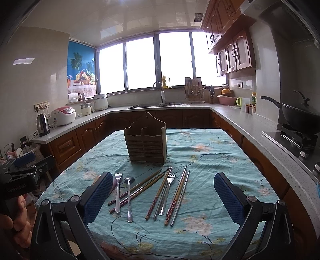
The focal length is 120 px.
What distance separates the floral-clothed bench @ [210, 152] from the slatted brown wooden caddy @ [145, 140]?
28.3 cm
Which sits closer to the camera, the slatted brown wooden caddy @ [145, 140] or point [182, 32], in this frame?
the slatted brown wooden caddy @ [145, 140]
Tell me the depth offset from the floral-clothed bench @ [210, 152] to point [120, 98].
167.0 cm
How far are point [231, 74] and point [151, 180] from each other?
219.9 cm
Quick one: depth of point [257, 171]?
33.4 cm
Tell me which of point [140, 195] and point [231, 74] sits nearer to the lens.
point [140, 195]
